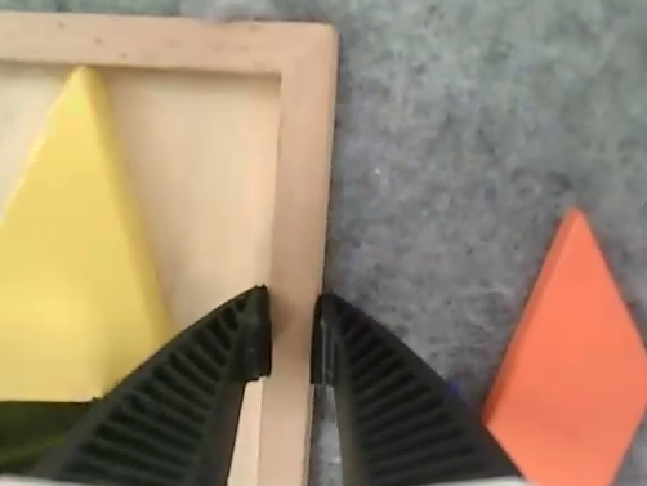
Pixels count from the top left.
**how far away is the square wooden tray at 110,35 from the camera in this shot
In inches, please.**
Around 4.6 in.

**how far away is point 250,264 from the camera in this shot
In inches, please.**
Around 4.9 in.

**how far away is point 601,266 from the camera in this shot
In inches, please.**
Around 4.2 in.

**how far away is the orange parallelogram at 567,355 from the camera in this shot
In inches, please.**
Around 4.3 in.

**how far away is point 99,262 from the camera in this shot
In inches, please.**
Around 5.2 in.

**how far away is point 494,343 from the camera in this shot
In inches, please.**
Around 4.8 in.

